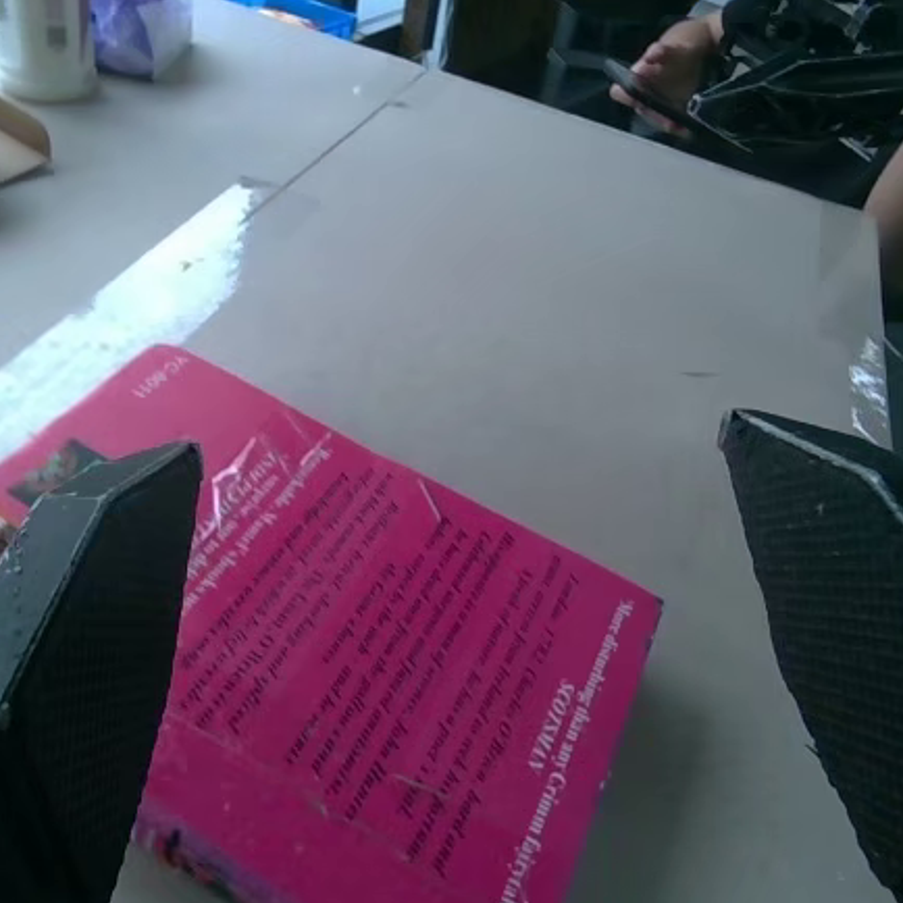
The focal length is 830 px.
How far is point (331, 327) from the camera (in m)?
0.412
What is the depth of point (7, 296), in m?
0.391
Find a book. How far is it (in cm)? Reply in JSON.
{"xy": [408, 675], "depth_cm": 21.2}
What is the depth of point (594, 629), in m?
0.231
